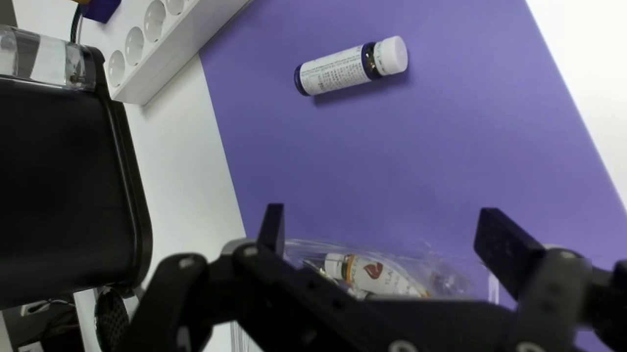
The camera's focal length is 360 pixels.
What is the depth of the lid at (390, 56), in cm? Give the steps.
Actual size ≈ 2.2 cm
Opposite edges: (387, 38), (394, 73)
Size in the image = √((394 - 387)² + (73 - 38)²) = 36 px
Depth = focal length · actual size / size in the image = 360 · 2.2 / 36 = 22.0 cm
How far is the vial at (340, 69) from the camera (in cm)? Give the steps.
Actual size ≈ 8.1 cm
Opposite edges: (294, 82), (406, 52)
Size in the image = √((406 - 294)² + (82 - 52)²) = 116 px
Depth = focal length · actual size / size in the image = 360 · 8.1 / 116 = 25.1 cm
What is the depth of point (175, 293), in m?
0.094
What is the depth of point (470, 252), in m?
0.215
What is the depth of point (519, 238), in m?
0.128
